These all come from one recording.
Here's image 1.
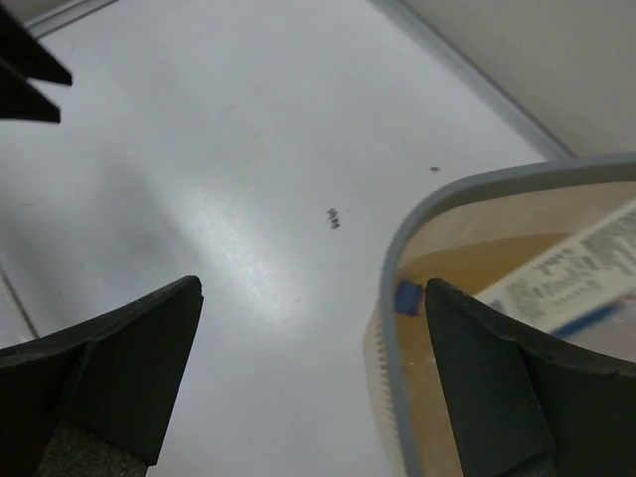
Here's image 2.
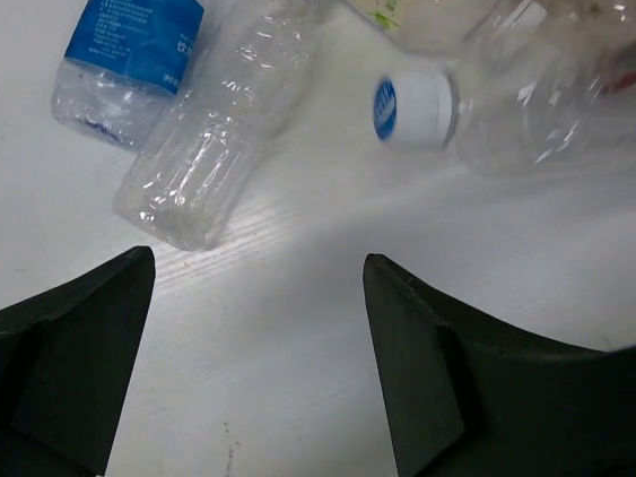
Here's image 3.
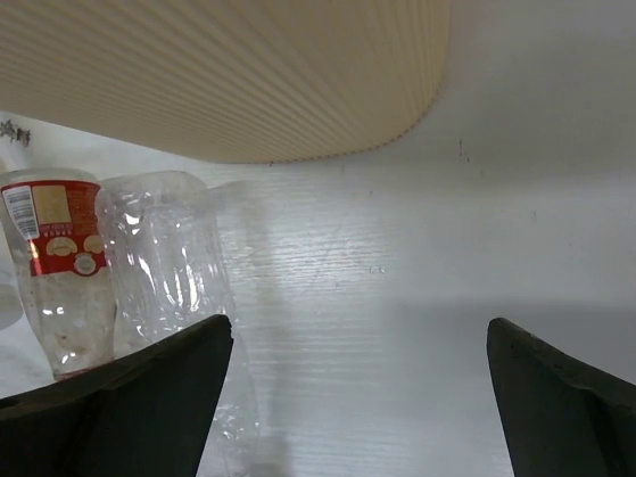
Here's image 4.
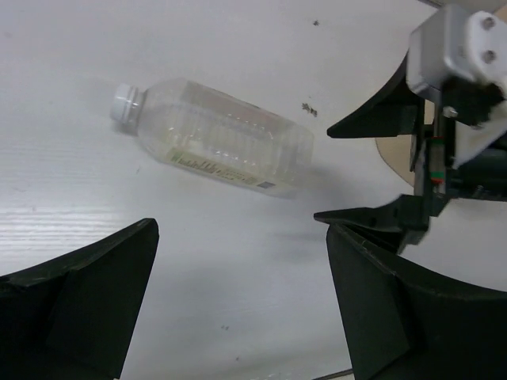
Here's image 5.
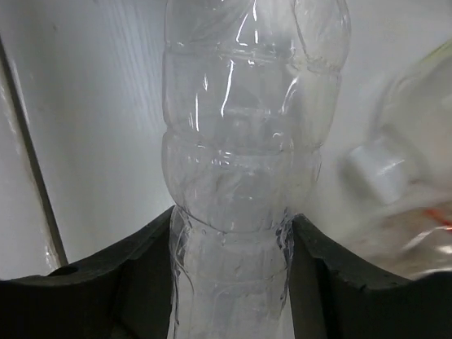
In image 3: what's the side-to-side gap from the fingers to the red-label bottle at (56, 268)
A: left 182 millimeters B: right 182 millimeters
A
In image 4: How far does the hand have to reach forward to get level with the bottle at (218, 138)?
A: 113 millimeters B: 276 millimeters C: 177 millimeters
C
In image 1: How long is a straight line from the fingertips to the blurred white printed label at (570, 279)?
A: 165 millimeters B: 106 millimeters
A
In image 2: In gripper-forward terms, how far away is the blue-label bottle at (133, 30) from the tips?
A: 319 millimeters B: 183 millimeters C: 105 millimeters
B
